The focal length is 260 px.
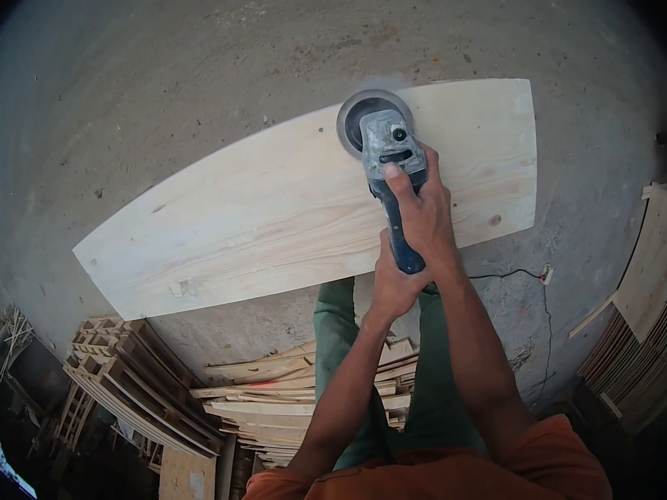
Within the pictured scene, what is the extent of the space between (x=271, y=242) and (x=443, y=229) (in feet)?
0.973

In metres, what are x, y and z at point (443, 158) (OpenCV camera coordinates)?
(0.176, -0.145, 0.363)

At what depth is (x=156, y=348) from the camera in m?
1.279

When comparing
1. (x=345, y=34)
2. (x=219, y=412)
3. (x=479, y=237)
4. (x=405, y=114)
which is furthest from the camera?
(x=219, y=412)

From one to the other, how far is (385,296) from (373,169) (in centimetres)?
17.7

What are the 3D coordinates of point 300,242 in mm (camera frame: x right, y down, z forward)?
(-59, -13, 451)

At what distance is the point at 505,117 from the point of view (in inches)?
12.37

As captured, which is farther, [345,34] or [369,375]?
[345,34]

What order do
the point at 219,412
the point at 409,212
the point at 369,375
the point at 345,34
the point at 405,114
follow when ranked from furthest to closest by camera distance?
1. the point at 219,412
2. the point at 345,34
3. the point at 369,375
4. the point at 405,114
5. the point at 409,212

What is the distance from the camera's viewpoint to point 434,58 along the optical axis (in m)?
0.617

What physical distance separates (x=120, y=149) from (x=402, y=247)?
3.808 ft

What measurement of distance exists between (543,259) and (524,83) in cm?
113.5

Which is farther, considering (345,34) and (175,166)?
(175,166)

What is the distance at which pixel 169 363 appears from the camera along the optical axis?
4.421ft

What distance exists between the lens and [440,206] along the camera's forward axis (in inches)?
10.71

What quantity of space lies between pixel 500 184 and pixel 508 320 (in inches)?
49.55

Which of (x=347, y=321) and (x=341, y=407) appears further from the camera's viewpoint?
(x=347, y=321)

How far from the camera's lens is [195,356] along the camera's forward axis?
4.582 ft

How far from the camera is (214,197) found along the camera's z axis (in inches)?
15.98

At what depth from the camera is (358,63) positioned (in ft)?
2.110

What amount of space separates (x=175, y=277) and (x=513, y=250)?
4.310ft

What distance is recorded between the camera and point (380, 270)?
1.222 ft

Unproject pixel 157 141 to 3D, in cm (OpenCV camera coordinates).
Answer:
(-67.1, -42.0, 74.5)
